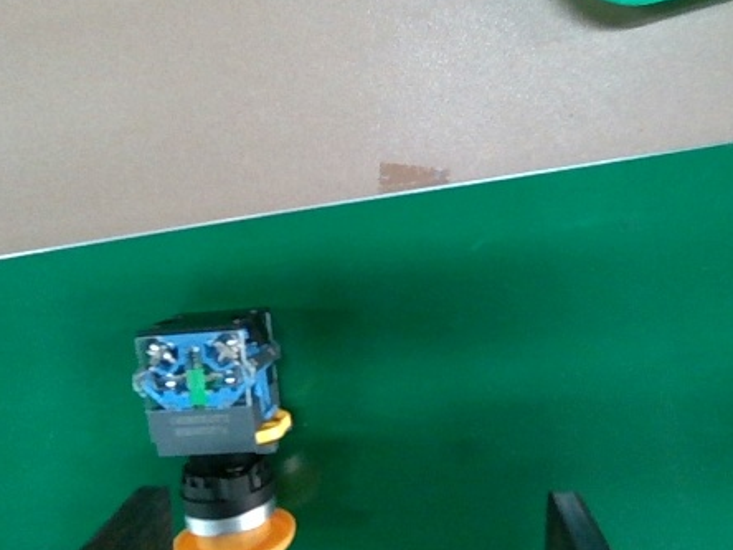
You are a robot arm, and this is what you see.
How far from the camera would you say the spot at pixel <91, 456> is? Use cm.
22.7 cm.
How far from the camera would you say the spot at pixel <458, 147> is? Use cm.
26.4 cm.
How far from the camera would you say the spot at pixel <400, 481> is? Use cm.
21.3 cm.
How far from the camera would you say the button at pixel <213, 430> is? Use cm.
18.1 cm.
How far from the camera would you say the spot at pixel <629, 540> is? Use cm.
20.5 cm.
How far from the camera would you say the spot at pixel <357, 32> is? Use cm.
26.2 cm.
